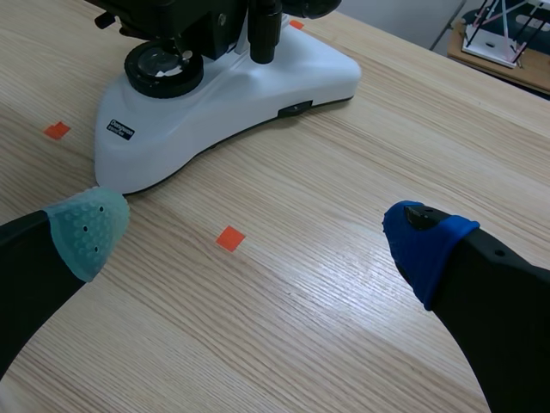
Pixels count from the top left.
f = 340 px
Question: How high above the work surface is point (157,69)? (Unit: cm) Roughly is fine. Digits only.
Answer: 9

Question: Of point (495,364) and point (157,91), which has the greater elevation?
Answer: point (495,364)

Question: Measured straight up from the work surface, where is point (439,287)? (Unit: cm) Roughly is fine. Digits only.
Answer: 19

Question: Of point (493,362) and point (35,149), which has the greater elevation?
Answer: point (493,362)

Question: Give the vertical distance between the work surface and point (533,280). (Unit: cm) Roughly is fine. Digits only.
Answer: 23

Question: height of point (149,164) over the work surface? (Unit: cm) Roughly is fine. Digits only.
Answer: 4

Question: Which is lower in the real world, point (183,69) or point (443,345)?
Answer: point (443,345)

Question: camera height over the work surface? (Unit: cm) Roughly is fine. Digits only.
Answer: 28

